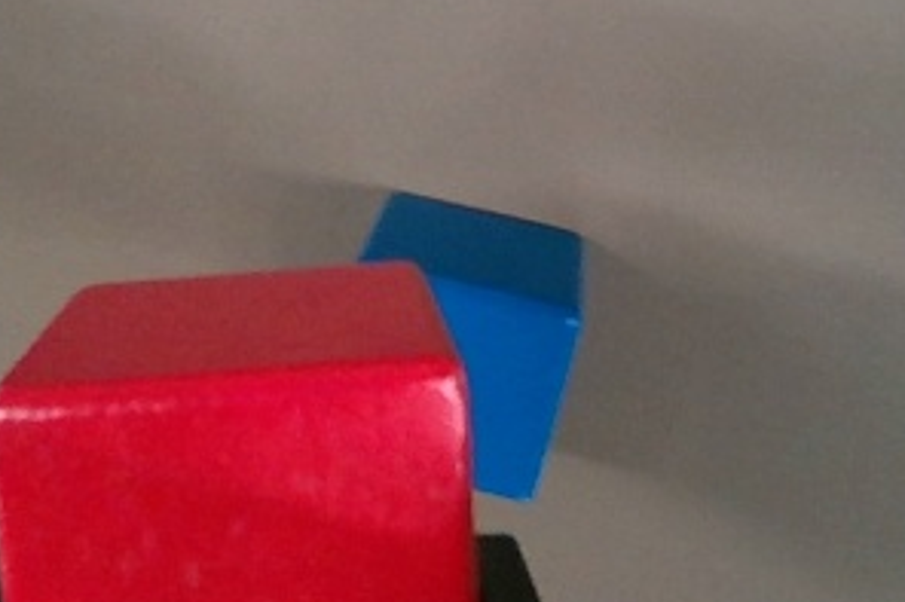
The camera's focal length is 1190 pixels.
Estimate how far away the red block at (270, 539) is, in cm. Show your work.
Real size ≈ 4.8 cm
Edge pixels: (1, 562), (467, 523)
Apparent size = √((467 - 1)² + (562 - 523)²) = 468 px
Depth = focal length × real size / apparent size = 1190 × 4.8 / 468 = 12.2 cm
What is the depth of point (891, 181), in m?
0.27
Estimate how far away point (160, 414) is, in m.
0.12
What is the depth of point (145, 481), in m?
0.12
